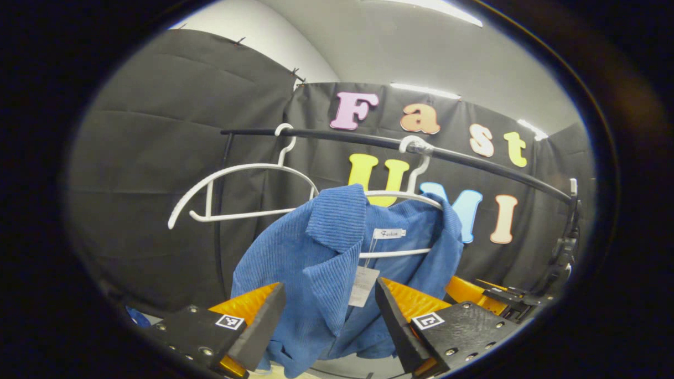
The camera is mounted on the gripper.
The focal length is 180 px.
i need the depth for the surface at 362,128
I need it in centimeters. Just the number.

103.1

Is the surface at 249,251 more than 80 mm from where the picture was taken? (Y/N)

Y

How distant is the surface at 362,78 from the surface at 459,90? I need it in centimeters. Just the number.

174.9

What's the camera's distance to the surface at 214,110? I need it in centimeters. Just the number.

68.5

